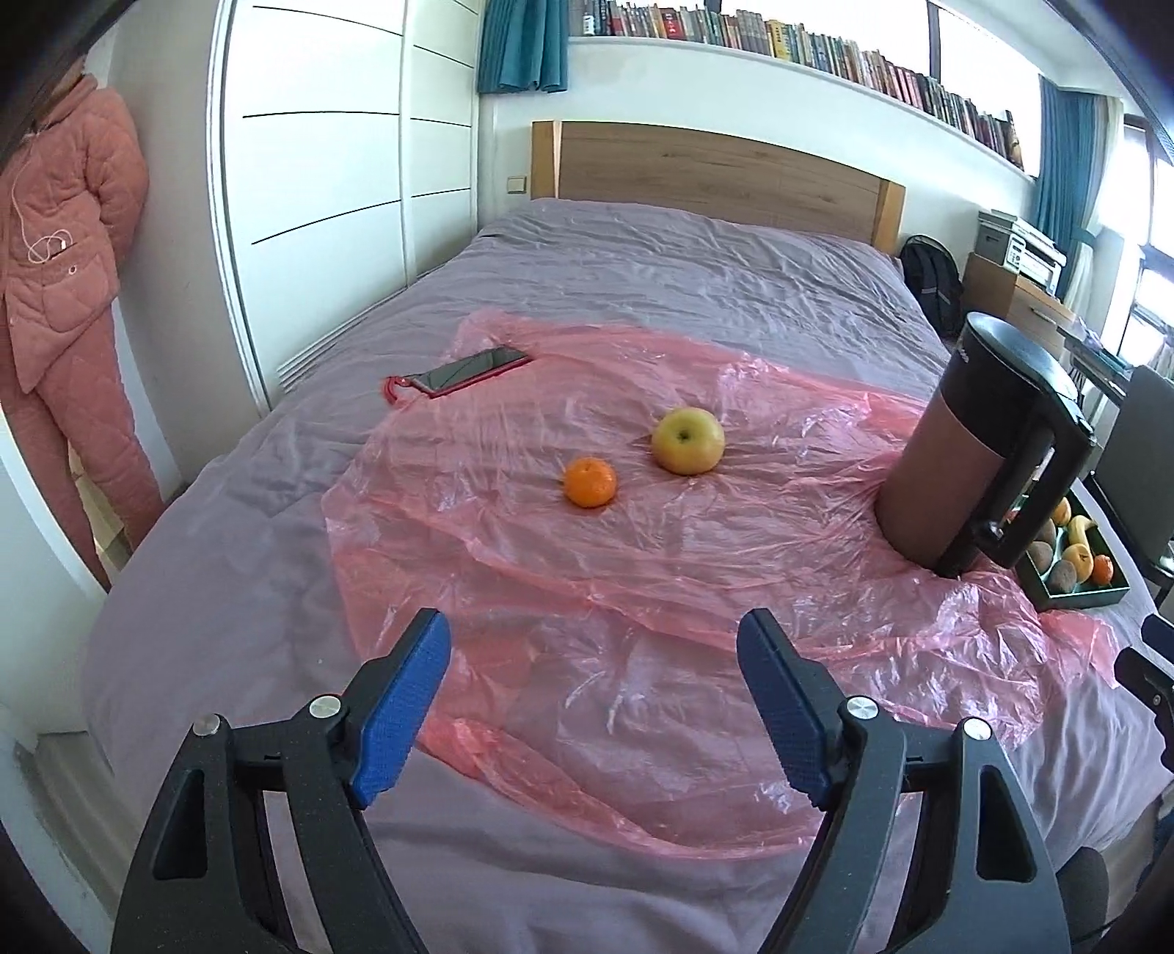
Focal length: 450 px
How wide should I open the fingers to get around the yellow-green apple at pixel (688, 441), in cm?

7.3cm.

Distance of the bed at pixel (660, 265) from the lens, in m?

1.065m.

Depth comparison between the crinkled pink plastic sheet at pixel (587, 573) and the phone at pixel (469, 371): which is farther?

The phone.

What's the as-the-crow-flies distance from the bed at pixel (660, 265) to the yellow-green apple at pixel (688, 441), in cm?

86.1cm.

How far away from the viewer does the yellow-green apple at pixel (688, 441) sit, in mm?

413mm.

